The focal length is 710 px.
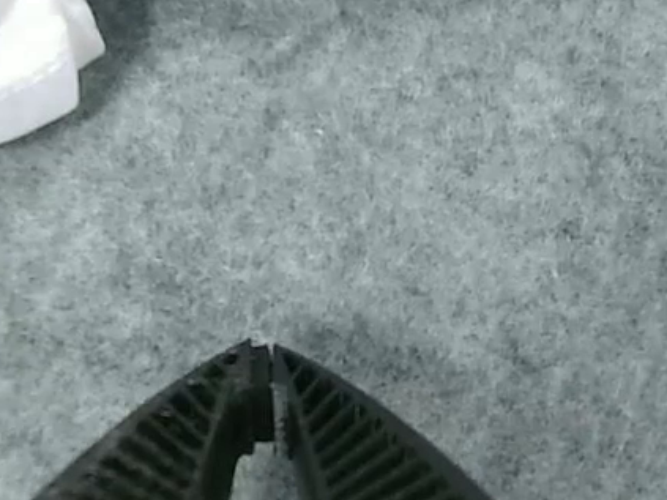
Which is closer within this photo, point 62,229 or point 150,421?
point 150,421

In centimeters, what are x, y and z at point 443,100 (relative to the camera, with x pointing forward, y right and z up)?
(14.9, 2.3, 3.1)

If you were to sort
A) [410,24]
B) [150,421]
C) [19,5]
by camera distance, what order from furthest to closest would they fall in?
1. [410,24]
2. [19,5]
3. [150,421]

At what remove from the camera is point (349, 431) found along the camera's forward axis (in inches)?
4.02

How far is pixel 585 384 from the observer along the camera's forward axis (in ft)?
0.486

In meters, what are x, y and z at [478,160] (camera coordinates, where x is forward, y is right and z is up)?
(0.149, 0.030, 0.019)

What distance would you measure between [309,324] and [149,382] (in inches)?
1.29

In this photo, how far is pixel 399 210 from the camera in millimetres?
146

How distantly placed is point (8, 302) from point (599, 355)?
0.118 metres

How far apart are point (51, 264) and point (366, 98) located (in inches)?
2.76

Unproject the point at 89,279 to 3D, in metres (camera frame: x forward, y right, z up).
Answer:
(0.136, -0.047, -0.006)

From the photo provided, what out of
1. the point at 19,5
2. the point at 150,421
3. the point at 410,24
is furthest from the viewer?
the point at 410,24

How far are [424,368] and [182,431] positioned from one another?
57mm

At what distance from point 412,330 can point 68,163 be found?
0.245 feet

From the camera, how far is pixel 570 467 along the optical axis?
146 mm

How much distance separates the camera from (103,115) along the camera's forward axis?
5.48 inches

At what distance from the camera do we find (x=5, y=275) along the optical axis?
5.27 inches

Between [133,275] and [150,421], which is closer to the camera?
[150,421]

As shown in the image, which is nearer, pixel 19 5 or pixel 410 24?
pixel 19 5

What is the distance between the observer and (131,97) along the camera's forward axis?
14.0 cm

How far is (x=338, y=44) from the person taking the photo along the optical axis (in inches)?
5.79

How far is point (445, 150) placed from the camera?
148 mm

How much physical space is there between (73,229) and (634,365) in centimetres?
11.6
